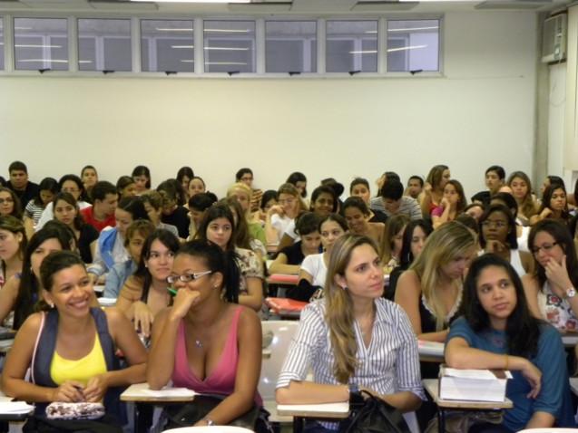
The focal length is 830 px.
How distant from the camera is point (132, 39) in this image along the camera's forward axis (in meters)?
11.8

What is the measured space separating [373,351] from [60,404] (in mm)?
1288

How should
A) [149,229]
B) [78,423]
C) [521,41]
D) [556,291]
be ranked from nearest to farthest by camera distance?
1. [78,423]
2. [556,291]
3. [149,229]
4. [521,41]

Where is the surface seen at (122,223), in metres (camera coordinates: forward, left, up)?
(6.39, 1.28, -0.05)

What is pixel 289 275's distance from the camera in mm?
6191

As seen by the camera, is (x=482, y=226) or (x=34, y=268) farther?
(x=482, y=226)

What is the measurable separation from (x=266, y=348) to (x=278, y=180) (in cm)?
795

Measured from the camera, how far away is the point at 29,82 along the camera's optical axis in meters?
11.8

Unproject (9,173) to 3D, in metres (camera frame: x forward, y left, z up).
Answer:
(11.10, 3.75, 0.58)

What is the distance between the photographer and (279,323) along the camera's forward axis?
13.7 ft

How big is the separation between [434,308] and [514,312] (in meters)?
0.82

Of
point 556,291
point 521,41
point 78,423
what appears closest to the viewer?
point 78,423

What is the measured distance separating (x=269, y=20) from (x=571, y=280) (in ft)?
27.1

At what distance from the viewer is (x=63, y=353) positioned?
359 centimetres

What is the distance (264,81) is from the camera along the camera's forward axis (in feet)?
39.0

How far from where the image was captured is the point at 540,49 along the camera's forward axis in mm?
11734

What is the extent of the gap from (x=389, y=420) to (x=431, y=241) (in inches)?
58.0

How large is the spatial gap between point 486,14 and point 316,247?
6526 mm

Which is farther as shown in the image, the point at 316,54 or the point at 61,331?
the point at 316,54

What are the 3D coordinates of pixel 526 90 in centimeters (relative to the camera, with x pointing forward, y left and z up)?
(1191, -342, 182)

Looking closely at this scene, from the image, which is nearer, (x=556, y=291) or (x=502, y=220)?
(x=556, y=291)

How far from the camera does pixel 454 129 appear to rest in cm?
1195

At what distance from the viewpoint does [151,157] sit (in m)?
11.9
